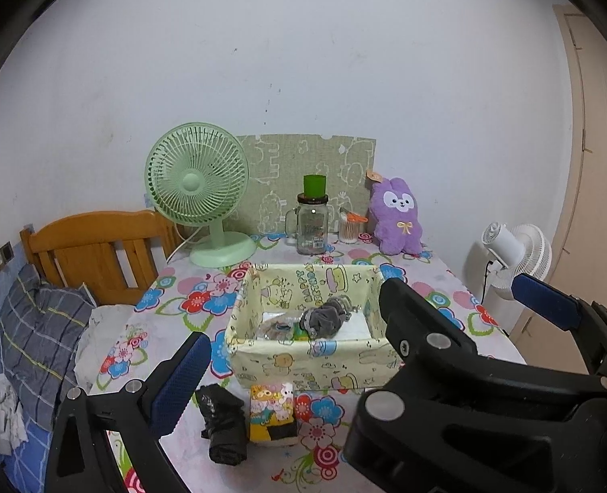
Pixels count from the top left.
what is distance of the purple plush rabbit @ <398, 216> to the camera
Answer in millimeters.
Looks like 590 mm.
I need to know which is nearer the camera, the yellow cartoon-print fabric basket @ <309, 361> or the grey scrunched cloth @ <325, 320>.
The closer one is the yellow cartoon-print fabric basket.
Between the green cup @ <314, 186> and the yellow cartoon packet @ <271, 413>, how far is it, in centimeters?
Looks like 44.9 cm.
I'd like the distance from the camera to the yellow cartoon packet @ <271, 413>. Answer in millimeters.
The yellow cartoon packet @ <271, 413> sits about 220 mm away.
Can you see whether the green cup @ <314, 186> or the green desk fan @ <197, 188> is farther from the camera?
The green cup, I'd say.
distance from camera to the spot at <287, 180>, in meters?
Roughly 0.657 m from the viewpoint.
